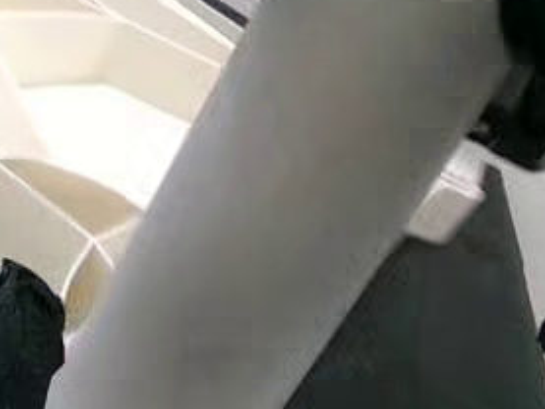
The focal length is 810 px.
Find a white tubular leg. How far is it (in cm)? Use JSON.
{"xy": [366, 63], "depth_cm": 12.3}
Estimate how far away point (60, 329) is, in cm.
10.7
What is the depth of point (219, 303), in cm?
14.4
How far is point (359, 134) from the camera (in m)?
0.129
